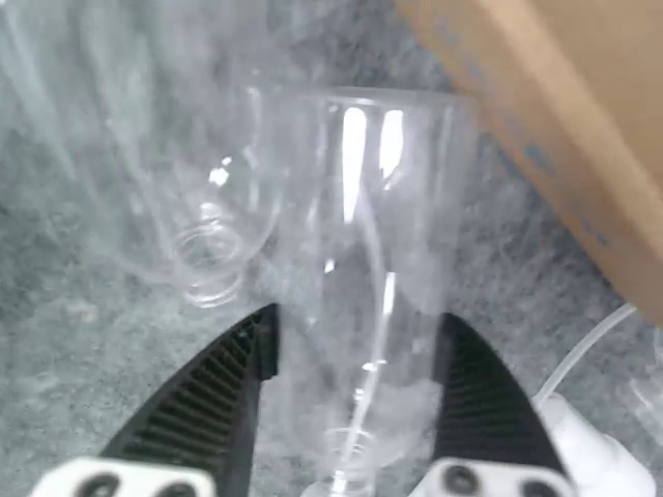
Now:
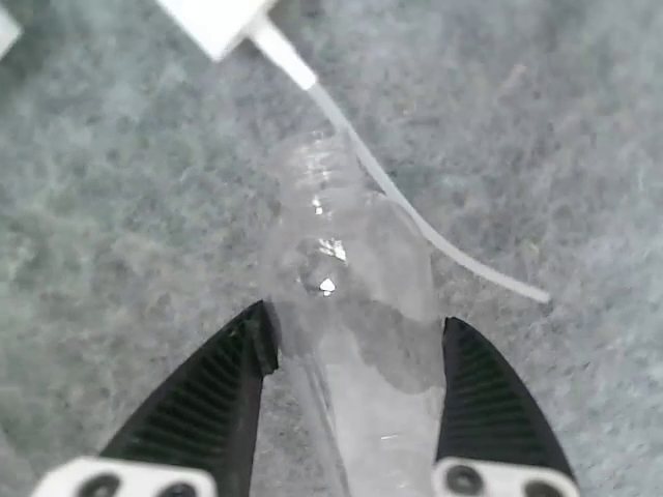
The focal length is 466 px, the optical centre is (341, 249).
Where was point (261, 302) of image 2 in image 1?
moved
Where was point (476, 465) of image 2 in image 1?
on the gripper
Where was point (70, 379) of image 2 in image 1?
out of view
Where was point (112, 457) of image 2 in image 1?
on the gripper
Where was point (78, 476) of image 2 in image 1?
on the gripper
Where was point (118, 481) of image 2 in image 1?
on the gripper
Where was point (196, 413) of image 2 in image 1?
on the gripper
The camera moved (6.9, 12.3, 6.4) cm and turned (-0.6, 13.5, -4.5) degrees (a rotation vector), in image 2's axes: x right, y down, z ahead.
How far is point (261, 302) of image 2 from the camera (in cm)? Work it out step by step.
In image 1: it moved, so can't triangulate
Depth by eye ≈ 12.7 cm
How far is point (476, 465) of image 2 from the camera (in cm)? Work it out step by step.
In image 1: it moves with the camera, so can't triangulate
Depth by eye ≈ 7.7 cm
